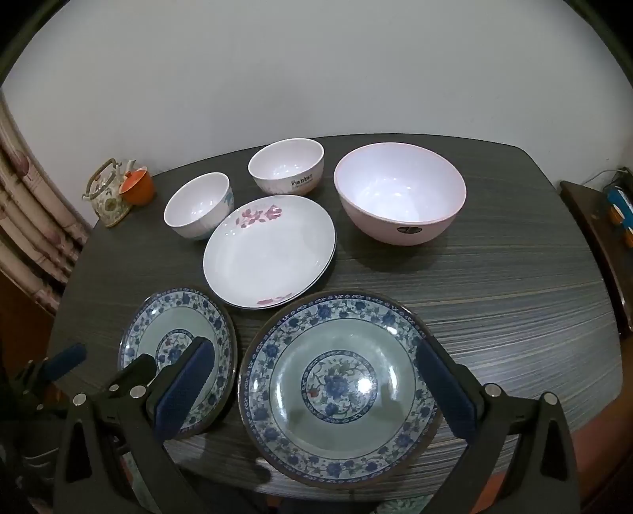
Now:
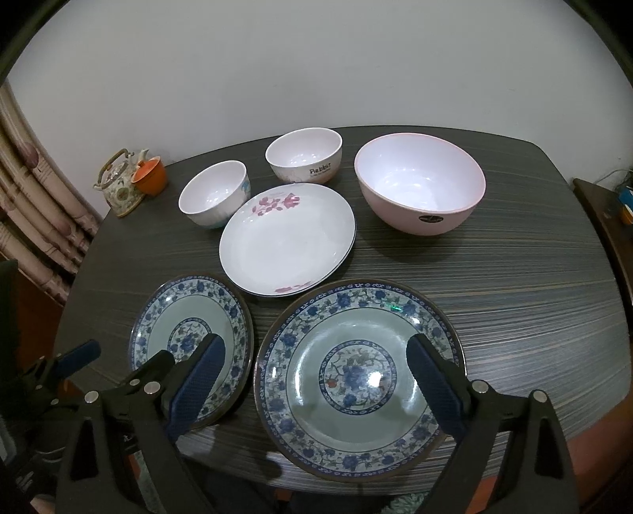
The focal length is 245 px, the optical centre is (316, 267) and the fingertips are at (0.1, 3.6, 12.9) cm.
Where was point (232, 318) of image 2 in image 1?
[216, 330]
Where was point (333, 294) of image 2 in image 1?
[314, 305]
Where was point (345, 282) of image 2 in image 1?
[325, 293]
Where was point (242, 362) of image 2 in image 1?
[226, 372]
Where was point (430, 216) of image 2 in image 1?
[408, 227]
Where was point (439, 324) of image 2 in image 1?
[419, 333]
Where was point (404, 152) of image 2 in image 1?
[384, 163]
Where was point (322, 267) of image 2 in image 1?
[303, 278]
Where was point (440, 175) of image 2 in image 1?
[421, 184]
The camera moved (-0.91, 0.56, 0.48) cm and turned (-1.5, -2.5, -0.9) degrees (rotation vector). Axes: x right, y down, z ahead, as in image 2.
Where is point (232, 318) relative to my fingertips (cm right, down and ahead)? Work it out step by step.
In image 1: (216, 330)
Lens distortion: small
Corrected for the turn = (216, 330) rotated by (1.5, 2.5, 0.9) degrees = (228, 321)
Shift in x = 228 - 232 = -4 px, too small to triangulate
Estimated depth ≈ 25.4 cm
Right of the camera ≈ -9.3 cm
Down from the camera ≈ 5.6 cm
From the fingertips = (right, down, depth) - fingertips = (-9.3, 5.6, 25.4) - (0.1, 3.6, 12.9) = (-9.4, 2.0, 12.5) cm
Between the fingers? no
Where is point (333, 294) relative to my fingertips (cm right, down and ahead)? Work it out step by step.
In image 1: (314, 305)
Lens distortion: small
Corrected for the turn = (314, 305) rotated by (1.5, 2.5, 0.9) degrees = (324, 299)
Shift in x = 324 - 333 = -9 px, too small to triangulate
Estimated depth ≈ 23.9 cm
Right of the camera = (x - centre x) × depth / focal length = (333 - 316) × 23.9 / 245 = 1.7 cm
Down from the camera = (y - centre y) × depth / focal length = (294 - 267) × 23.9 / 245 = 2.6 cm
From the fingertips = (right, down, depth) - fingertips = (1.7, 2.6, 23.9) - (0.1, 3.6, 12.9) = (1.6, -1.0, 11.0) cm
Between the fingers? no
